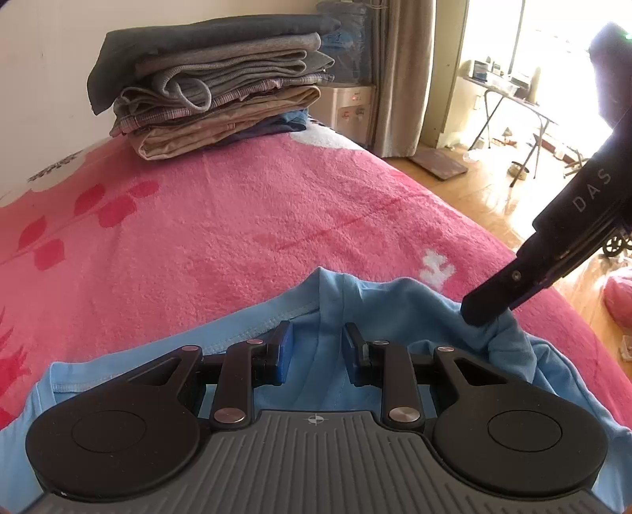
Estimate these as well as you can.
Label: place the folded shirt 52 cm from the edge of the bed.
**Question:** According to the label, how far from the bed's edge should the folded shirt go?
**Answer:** 52 cm

**Question:** In terms of depth, which comes first from the camera: the folding table at (510, 95) or the pink blanket at (237, 222)?
**Answer:** The pink blanket

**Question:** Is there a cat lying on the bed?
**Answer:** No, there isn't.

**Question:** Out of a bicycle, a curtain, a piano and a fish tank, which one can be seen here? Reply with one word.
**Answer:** Curtain

**Question:** Tell me the distance from the viewpoint to the surface at (257, 315).
**Answer:** ~166 mm

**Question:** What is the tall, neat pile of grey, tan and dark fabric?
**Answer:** It is a stack of folded clothes or cloths.

**Question:** For the surface at (235, 338) and the wooden floor at (494, 198), which is farther from the camera?
**Answer:** The wooden floor at (494, 198)

